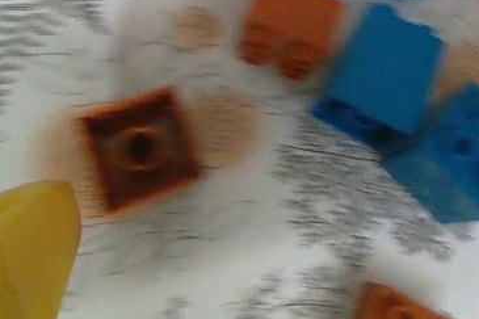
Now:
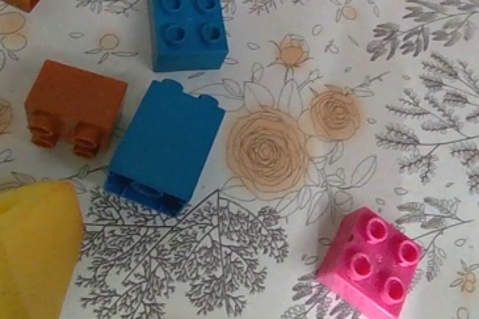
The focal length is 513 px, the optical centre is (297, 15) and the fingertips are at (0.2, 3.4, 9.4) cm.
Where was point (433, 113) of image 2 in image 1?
out of view
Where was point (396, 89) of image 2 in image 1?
out of view
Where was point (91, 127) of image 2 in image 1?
[309, 47]
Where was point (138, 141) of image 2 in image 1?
[356, 66]
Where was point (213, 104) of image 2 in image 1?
[431, 35]
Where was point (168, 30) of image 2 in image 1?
out of view
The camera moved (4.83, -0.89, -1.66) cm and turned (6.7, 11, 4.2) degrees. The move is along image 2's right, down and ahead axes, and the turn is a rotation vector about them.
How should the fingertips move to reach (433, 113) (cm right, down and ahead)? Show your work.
In image 1: out of view, so can't triangulate
Depth by eye ~ 28.0 cm
Right of the camera = (x - centre x) * depth / focal length = (433 - 297) * 28.0 / 513 = 7.4 cm
Down from the camera = (y - centre y) * depth / focal length = (113 - 15) * 28.0 / 513 = 5.3 cm
From the fingertips = (right, down, depth) - fingertips = (7.4, 5.3, 28.0) - (0.2, 3.4, 9.4) = (7.2, 1.9, 18.6) cm
Between the fingers? no
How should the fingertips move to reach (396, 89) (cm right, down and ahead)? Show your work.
In image 1: out of view, so can't triangulate
Depth by eye ~ 28.0 cm
Right of the camera = (x - centre x) * depth / focal length = (396 - 297) * 28.0 / 513 = 5.4 cm
Down from the camera = (y - centre y) * depth / focal length = (89 - 15) * 28.0 / 513 = 4.0 cm
From the fingertips = (right, down, depth) - fingertips = (5.4, 4.0, 28.0) - (0.2, 3.4, 9.4) = (5.2, 0.6, 18.6) cm
Between the fingers? no
